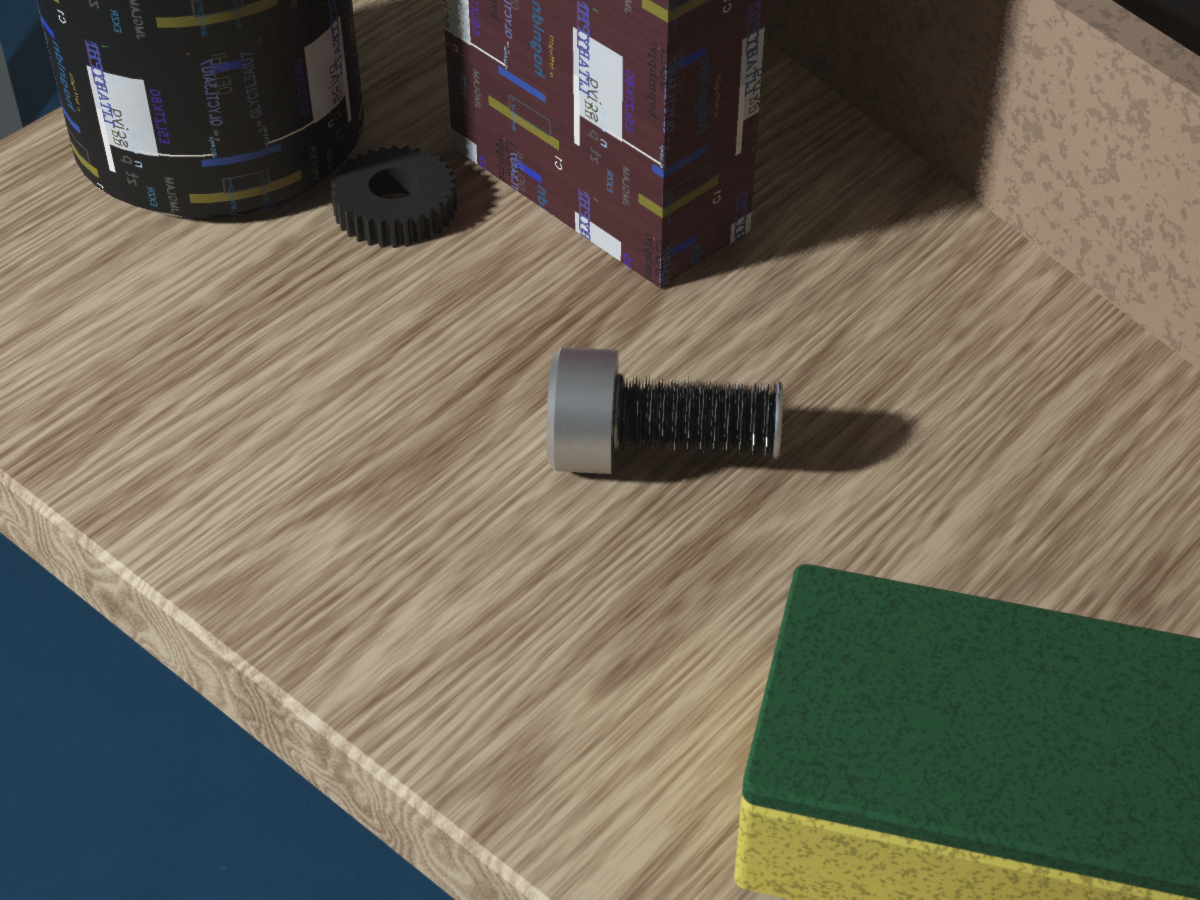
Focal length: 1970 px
Question: Which one is closer up, the gear seen at (x=399, y=214) or the surface at (x=475, y=539)?
Answer: the surface at (x=475, y=539)

Question: Estimate depth: the bolt seen at (x=652, y=415). Roughly is fine.
Answer: 48 cm

Question: What distance separates the surface at (x=981, y=691) from the camera? Roughly is fine.
Answer: 40 cm

Question: the depth at the surface at (x=436, y=62)? Roughly is fine.
Answer: 62 cm

Question: How far is the bolt seen at (x=652, y=415) to the gear seen at (x=399, y=214)? Roughly is fine.
Answer: 11 cm

